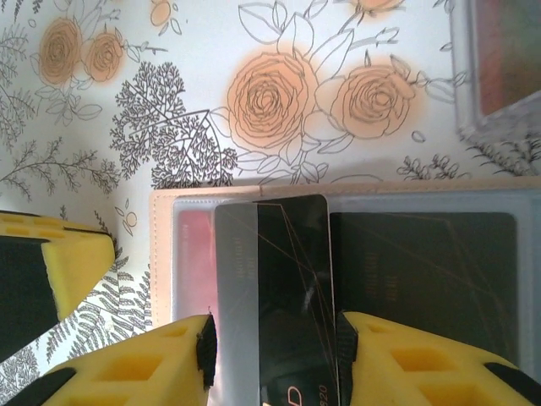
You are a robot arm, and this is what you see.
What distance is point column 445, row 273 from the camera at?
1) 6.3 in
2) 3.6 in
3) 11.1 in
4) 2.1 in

2) 3.6 in

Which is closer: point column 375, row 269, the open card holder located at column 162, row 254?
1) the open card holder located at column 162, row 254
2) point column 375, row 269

2) point column 375, row 269

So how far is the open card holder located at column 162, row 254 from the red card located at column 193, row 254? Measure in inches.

0.9 in

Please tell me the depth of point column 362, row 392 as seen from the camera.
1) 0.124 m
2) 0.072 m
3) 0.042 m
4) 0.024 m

2) 0.072 m

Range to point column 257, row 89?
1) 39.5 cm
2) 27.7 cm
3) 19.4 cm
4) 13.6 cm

4) 13.6 cm

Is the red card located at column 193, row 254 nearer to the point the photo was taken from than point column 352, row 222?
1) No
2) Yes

1) No

